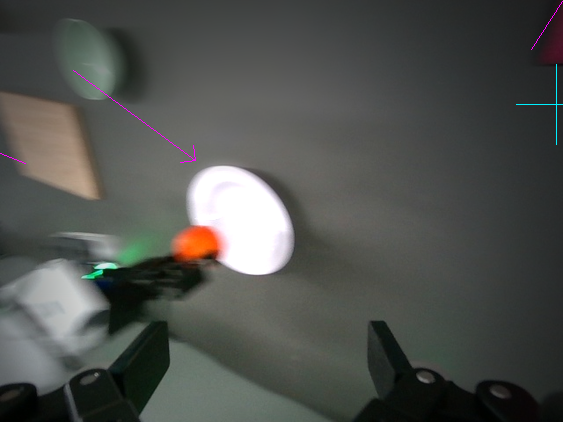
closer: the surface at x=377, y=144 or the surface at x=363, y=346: The surface at x=377, y=144
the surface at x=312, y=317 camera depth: 0.676 meters
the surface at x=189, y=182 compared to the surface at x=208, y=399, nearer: The surface at x=189, y=182
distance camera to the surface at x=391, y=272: 0.540 meters
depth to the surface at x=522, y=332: 0.472 meters
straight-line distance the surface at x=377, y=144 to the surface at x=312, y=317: 0.375 meters
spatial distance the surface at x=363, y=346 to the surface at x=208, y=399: 0.456 meters
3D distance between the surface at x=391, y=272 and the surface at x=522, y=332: 0.191 meters
